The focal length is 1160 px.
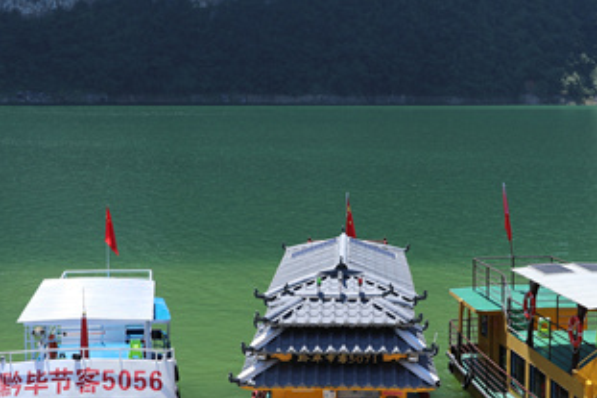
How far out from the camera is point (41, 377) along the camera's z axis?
20420 mm

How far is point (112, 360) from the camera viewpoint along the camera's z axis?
2067 centimetres

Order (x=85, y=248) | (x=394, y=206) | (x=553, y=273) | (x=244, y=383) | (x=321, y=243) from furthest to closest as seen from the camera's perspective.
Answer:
(x=394, y=206) → (x=85, y=248) → (x=321, y=243) → (x=553, y=273) → (x=244, y=383)

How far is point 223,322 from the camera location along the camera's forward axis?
128 feet

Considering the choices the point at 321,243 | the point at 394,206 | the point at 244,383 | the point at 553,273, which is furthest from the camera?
the point at 394,206

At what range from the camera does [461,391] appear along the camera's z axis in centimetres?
3032

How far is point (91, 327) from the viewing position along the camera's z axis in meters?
25.4

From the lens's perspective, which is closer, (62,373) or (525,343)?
(62,373)

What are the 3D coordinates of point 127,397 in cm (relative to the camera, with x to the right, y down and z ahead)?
(-299, 346, 2024)

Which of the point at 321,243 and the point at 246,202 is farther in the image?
the point at 246,202

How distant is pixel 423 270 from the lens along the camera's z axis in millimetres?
48603

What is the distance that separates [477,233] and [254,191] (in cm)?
2256

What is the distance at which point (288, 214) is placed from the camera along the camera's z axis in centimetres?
6635

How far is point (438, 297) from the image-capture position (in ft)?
139

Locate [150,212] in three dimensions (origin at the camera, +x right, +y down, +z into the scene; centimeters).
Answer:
(-860, 81, 6795)

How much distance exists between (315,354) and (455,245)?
118 ft

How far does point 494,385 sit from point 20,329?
55.4ft

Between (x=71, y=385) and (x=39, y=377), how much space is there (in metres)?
0.61

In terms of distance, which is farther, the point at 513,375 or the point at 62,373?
the point at 513,375

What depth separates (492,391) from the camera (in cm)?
2793

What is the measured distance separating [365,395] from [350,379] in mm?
1113

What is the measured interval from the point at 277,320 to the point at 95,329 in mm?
6541

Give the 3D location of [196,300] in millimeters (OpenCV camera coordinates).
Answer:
(-3725, 3740, 42514)
